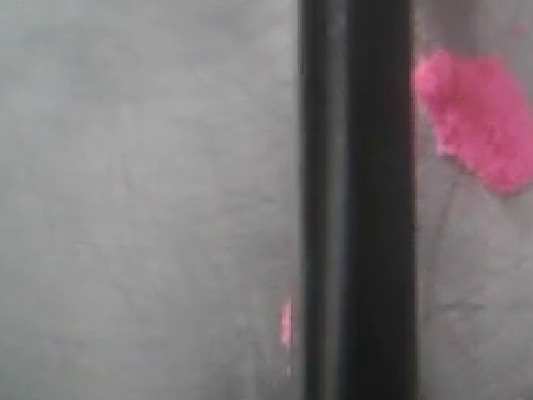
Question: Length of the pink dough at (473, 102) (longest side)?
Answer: 2.1 centimeters

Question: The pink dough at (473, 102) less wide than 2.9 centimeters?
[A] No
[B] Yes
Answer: [B] Yes

